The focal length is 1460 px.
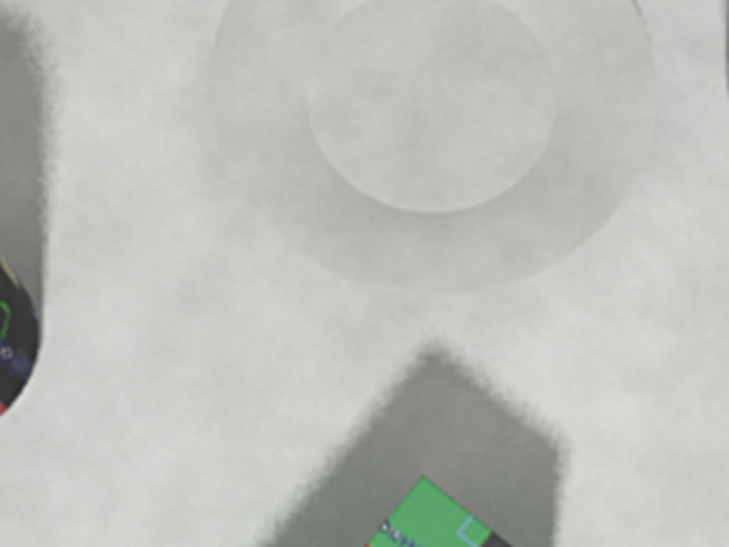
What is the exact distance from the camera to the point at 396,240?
579 mm

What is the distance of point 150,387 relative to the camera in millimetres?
572

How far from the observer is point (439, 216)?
58.8cm

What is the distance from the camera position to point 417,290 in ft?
1.858

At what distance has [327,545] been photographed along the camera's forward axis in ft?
1.812

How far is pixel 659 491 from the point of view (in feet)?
1.830
